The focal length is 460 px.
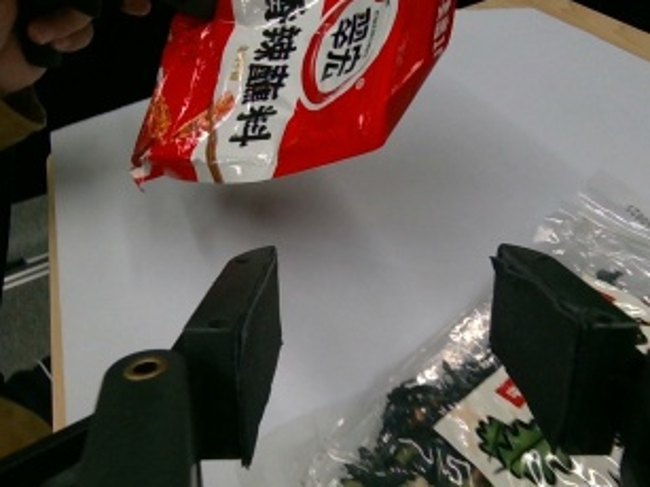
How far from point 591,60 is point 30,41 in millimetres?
449

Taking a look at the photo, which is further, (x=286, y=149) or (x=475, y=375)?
(x=286, y=149)

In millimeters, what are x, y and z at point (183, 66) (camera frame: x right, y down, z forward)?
(-88, -110, 291)

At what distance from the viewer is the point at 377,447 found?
19.4 centimetres

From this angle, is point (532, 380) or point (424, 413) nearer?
point (532, 380)

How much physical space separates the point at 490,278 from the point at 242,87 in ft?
0.59

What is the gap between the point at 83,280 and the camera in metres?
0.31

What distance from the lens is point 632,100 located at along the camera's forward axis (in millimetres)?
358

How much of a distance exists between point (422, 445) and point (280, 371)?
0.291ft

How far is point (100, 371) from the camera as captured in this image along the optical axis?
0.866 feet

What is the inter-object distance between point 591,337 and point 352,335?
192mm

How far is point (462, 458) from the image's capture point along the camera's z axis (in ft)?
0.59

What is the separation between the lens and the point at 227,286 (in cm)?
8.4

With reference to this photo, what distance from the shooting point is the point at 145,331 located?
27.7 centimetres

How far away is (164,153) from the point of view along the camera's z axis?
0.28 metres

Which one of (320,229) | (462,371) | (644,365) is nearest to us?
(644,365)

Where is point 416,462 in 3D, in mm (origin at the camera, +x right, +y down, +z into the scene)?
(37, 89, 183)

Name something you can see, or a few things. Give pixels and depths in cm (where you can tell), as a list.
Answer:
- red bag (301, 77): 25.1 cm
- clear bag (428, 418)
